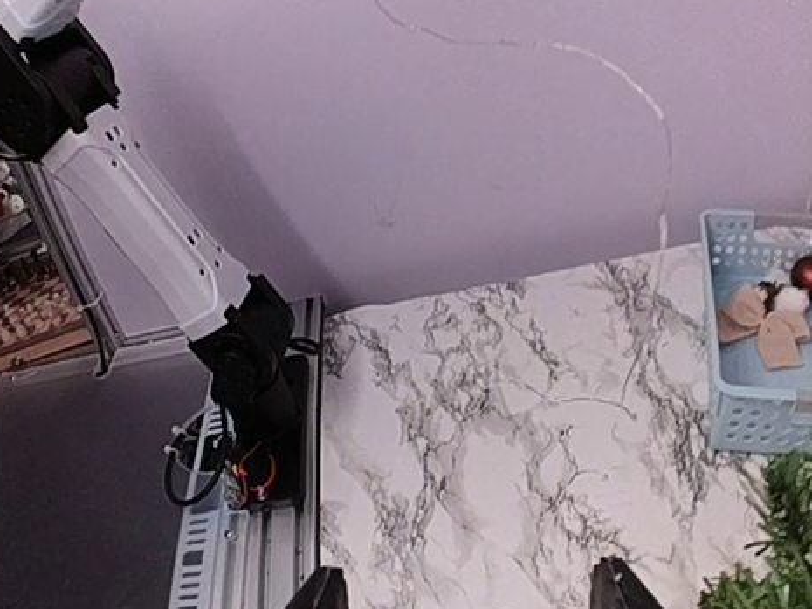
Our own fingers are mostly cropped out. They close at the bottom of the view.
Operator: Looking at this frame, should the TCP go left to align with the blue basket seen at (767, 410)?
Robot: No.
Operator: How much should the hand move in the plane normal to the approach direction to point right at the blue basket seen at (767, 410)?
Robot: Right: 23.2 centimetres and down: 17.7 centimetres.
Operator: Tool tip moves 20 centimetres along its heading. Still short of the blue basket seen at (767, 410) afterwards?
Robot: Yes.
